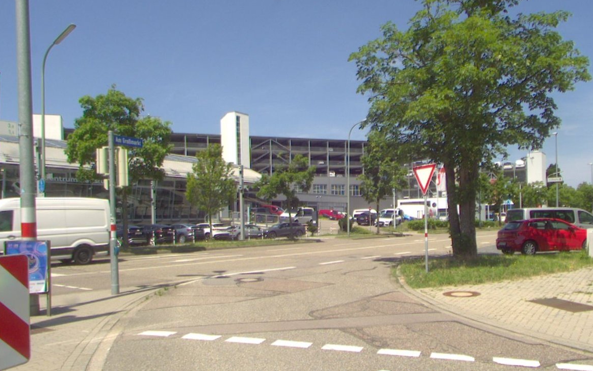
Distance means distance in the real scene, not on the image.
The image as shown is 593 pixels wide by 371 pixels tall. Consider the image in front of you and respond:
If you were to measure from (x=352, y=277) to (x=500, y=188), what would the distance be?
57332 millimetres

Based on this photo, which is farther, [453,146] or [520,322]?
[453,146]

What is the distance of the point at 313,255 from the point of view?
23.3 m

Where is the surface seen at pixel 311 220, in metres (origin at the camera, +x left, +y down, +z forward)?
(-1.74, 3.71, 55.06)

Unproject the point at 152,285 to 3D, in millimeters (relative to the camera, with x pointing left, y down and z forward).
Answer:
(3633, 2434, 12683)

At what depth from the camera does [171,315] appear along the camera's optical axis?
8.58m

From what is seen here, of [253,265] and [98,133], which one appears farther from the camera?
[98,133]

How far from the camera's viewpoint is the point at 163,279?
14.1 m

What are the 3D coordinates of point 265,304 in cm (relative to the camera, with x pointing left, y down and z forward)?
(58, 220, 948)

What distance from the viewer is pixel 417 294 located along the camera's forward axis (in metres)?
10.8

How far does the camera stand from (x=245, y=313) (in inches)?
339

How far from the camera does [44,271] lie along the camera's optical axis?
344 inches

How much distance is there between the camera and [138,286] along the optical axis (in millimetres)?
12637

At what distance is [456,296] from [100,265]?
1402cm

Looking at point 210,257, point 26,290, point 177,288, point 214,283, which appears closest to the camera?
point 26,290

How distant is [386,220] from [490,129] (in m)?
45.4

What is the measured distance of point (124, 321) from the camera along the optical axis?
27.1ft

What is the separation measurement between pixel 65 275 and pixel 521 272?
1322 cm

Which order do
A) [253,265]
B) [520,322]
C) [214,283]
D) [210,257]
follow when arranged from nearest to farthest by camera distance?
1. [520,322]
2. [214,283]
3. [253,265]
4. [210,257]

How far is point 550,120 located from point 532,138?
752 mm

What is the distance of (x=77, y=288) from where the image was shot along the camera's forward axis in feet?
40.6

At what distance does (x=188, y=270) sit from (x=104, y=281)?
324 cm

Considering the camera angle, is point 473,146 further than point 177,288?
Yes
